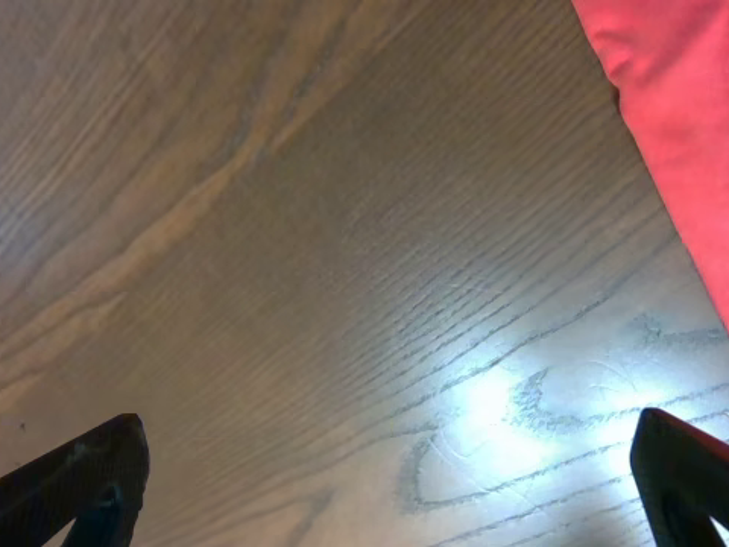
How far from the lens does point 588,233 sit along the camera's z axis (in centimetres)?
23.1

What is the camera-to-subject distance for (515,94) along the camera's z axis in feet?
0.74

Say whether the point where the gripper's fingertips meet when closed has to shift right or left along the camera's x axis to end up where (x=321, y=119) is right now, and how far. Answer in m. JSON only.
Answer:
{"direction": "left", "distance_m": 0.026}

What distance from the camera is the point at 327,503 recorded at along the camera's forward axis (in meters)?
0.32

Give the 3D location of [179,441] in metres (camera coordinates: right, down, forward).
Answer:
(-0.126, 0.115, 0.344)

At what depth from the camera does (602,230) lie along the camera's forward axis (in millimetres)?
229

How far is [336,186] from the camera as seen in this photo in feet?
0.86

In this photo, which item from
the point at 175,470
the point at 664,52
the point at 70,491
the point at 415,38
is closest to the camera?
the point at 70,491

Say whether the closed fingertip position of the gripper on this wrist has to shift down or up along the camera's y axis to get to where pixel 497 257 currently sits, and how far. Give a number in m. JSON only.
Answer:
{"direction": "up", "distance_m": 0.043}

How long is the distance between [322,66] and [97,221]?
0.570ft

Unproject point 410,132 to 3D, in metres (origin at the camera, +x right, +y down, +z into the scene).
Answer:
(0.023, -0.069, 0.243)

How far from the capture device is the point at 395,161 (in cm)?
24.9

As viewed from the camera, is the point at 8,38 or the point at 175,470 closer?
the point at 8,38

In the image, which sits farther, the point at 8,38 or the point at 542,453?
the point at 8,38

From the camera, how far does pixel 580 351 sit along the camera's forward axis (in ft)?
0.81

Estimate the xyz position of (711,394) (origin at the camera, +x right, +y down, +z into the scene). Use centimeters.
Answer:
(17.2, 6.0, 23.5)

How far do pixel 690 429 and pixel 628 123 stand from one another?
170 mm

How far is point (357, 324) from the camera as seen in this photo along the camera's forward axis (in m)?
0.28

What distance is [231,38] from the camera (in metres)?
0.26

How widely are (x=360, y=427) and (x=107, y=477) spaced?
225 mm

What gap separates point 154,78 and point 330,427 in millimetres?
225

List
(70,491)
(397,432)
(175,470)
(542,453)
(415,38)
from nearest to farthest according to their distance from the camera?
(70,491), (415,38), (542,453), (397,432), (175,470)

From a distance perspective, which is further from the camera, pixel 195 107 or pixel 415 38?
pixel 195 107

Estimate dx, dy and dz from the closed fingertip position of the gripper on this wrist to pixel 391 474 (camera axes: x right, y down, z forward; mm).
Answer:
(13, 89, 207)

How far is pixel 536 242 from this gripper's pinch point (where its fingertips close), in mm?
173

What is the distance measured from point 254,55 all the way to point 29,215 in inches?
7.46

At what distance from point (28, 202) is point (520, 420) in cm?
33.1
